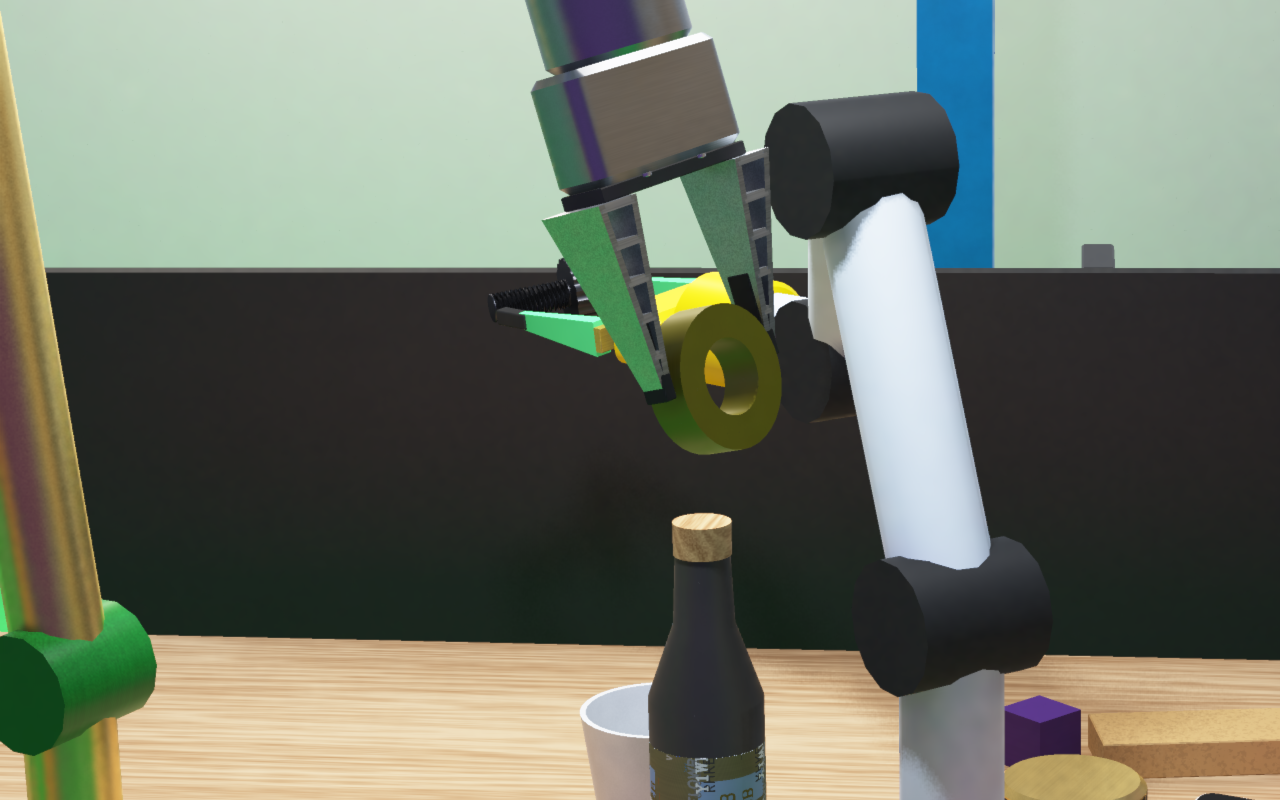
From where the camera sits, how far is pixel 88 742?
135.1cm

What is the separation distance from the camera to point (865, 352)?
1433mm

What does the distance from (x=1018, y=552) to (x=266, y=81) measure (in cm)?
355.9

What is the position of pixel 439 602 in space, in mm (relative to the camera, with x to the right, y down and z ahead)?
(-153, 154, 2097)

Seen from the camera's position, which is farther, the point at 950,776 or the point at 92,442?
the point at 92,442

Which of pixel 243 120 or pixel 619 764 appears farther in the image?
pixel 243 120

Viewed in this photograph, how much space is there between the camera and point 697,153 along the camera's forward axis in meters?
1.118

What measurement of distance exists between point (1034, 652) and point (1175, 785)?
262mm

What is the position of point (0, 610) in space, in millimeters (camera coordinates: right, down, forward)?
(-1004, 331, 4324)

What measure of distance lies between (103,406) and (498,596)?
33.5 centimetres

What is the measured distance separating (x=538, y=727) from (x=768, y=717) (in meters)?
0.149

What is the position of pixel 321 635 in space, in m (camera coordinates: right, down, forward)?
(-0.245, 0.181, 2.118)

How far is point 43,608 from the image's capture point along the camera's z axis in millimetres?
1334

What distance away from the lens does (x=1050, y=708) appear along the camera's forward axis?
1679 millimetres

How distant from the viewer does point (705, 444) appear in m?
1.112

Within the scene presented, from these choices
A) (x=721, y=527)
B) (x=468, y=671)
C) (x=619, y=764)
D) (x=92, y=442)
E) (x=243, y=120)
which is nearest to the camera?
(x=721, y=527)

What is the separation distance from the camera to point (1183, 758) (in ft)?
5.428

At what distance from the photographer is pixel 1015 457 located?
200.1cm

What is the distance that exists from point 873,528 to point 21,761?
2.122 feet

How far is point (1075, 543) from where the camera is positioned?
200.9 centimetres

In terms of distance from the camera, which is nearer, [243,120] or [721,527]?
[721,527]

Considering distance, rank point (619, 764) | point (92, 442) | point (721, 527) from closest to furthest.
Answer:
point (721, 527)
point (619, 764)
point (92, 442)

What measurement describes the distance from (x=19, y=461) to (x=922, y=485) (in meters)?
0.455
